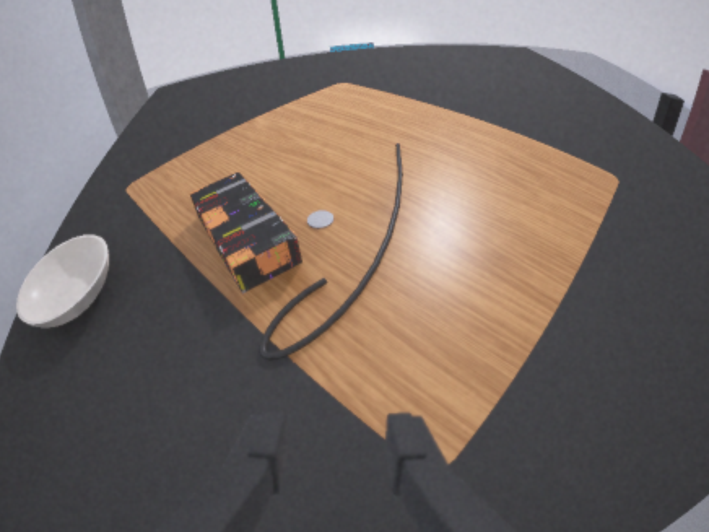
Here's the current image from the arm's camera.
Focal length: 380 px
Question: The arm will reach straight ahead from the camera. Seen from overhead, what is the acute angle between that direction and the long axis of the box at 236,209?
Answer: 31 degrees

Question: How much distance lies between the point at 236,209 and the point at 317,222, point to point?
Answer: 7.1cm

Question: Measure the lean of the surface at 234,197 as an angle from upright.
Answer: 90 degrees

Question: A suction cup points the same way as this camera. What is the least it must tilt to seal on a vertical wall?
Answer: 45 degrees

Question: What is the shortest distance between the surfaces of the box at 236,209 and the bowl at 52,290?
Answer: 9.0cm

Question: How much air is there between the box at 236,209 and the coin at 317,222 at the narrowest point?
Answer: 2.6cm

